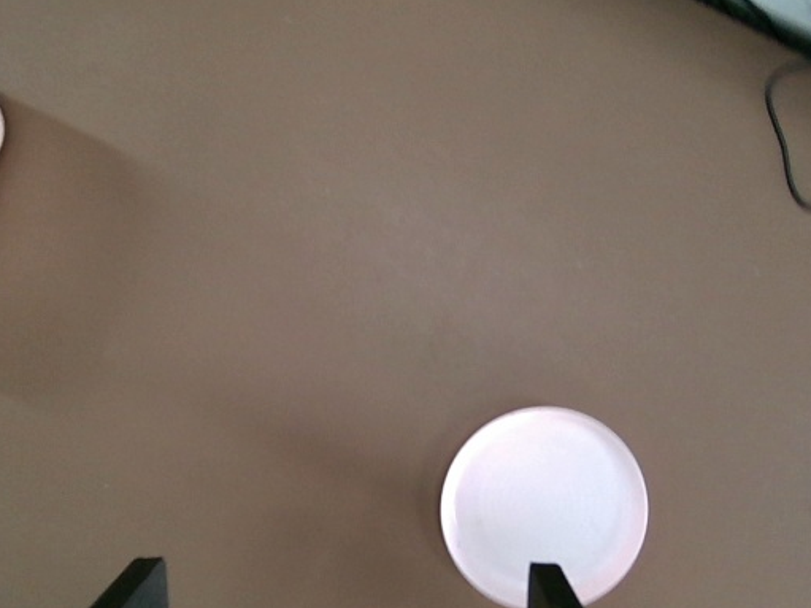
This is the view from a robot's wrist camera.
To center on the pink plate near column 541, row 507, the arm must translate right.
Ignoring sideways offset, the pink plate is ahead of the fingertips along the gripper's pointing direction by 38.4 cm.
